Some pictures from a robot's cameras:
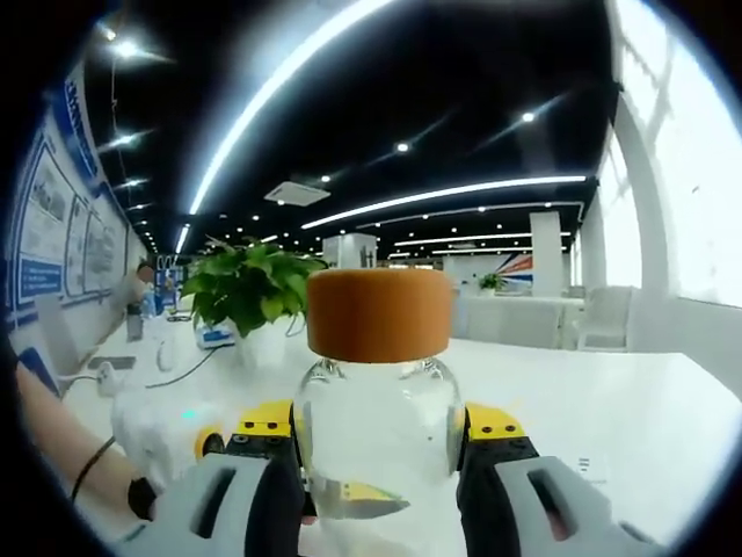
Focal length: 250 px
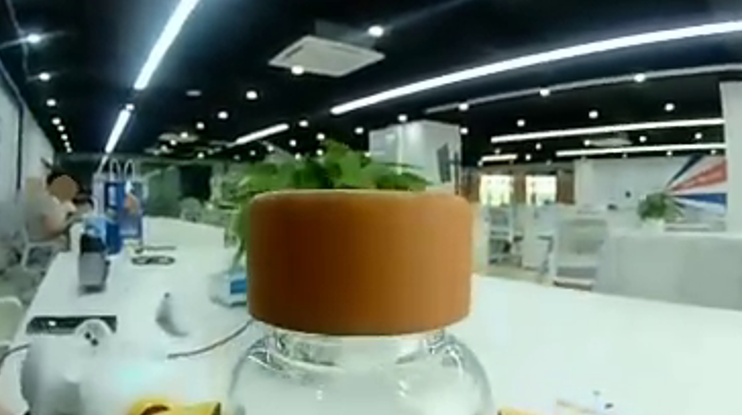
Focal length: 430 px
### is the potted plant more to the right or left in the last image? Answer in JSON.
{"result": "right"}

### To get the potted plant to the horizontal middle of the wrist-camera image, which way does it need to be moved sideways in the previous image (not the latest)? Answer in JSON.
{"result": "right"}

